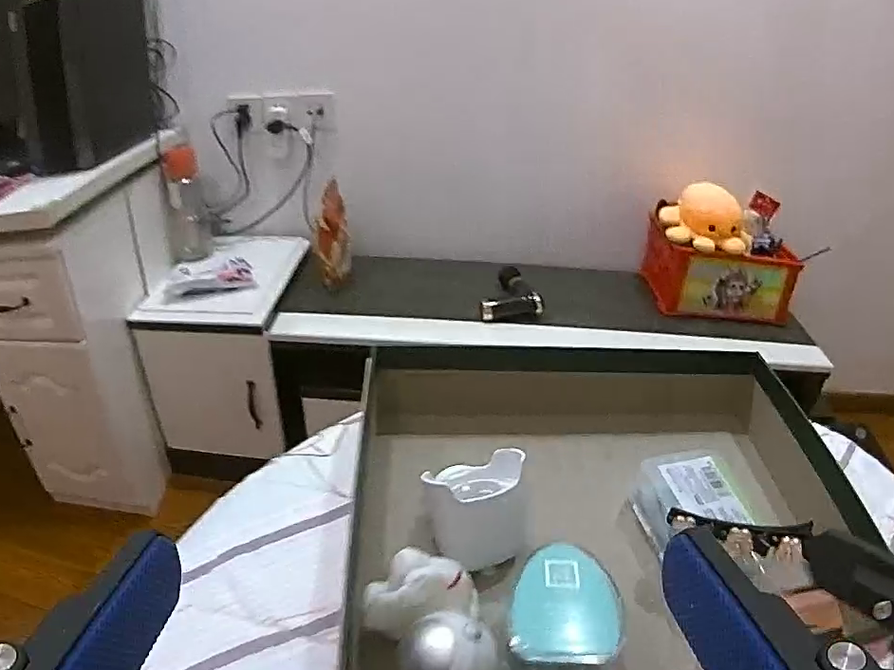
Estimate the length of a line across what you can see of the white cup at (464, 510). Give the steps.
True size ≈ 5.0 cm
Edge pixels: (424, 510), (525, 510)
Size in the image = 525 − 424 = 101 px
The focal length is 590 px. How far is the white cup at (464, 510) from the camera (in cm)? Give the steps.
Depth = focal length × true size ÷ size in the image = 590 × 5.0 ÷ 101 = 29.2 cm
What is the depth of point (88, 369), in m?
0.955
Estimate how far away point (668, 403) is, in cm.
38.8
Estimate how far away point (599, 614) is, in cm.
23.5
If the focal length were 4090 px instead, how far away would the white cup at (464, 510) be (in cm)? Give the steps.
Depth = focal length × true size ÷ size in the image = 4090 × 5.0 ÷ 101 = 202.5 cm
